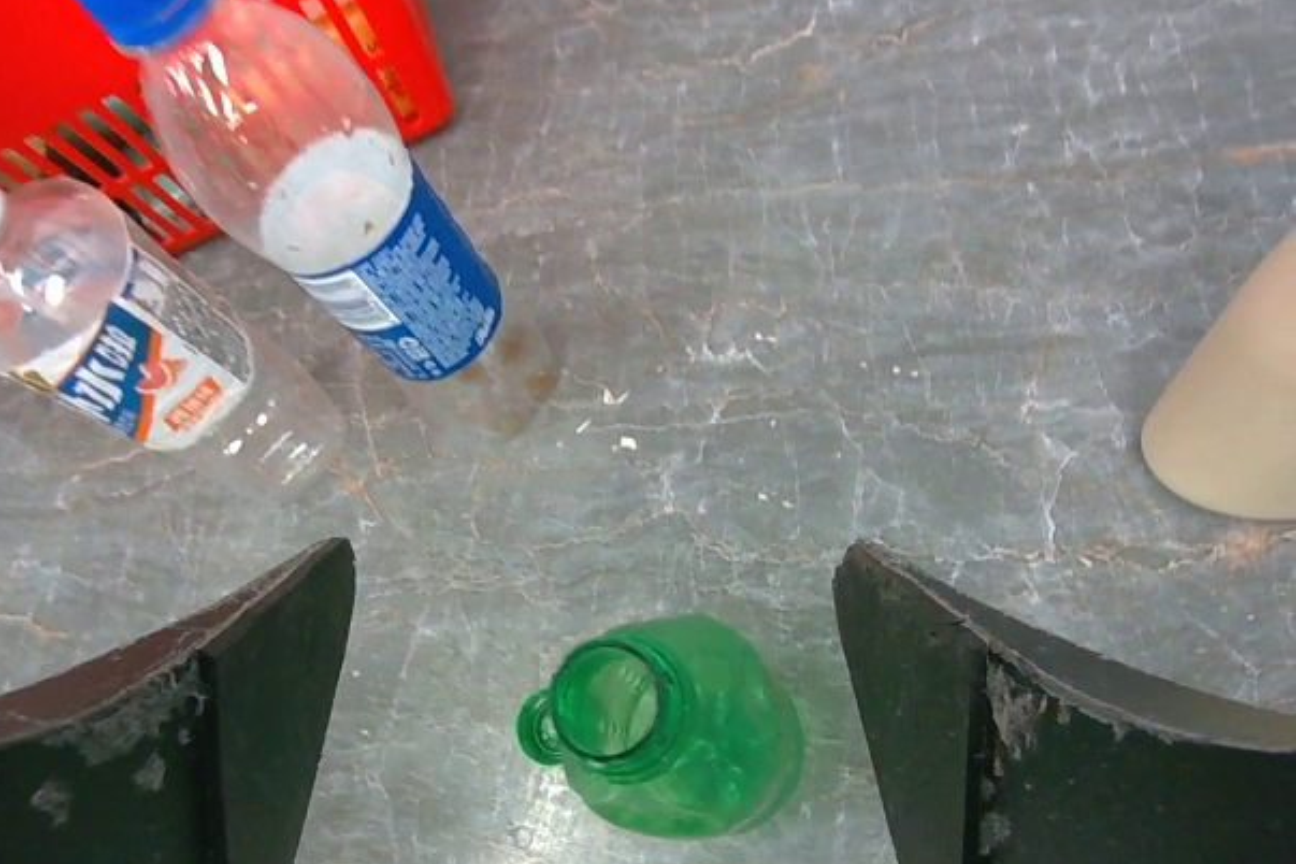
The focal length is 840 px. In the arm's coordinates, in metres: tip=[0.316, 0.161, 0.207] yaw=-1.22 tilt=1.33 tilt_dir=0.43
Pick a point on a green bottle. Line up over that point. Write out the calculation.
Green bottle: at (673, 731)
Where the gripper would land: (743, 713)
Gap right in the image ≈ 0.005 m, ignoring height (the point only appears left of the landing spot because of the viewpoint)
Gap up in the image ≈ -0.025 m
Image right, in the arm's axes = (cos(yaw), sin(yaw)) = (cos(-1.22), sin(-1.22)) = (0.344, -0.939)
Image up, in the arm's axes = (-sin(yaw), cos(yaw)) = (0.939, 0.344)
Move = gap right * image right + gap up * image up = 0.005 * (0.344, -0.939) + (-0.025) * (0.939, 0.344) = (-0.022, -0.013) m
New position = tip + move = (0.316, 0.161) + (-0.022, -0.013) = (0.294, 0.148) m
Distance to move = sqrt((-0.022)^2 + (-0.013)^2) = 0.026 m
Lined up before the move (within 0.02 m)? 0.026 >= 0.02, so no
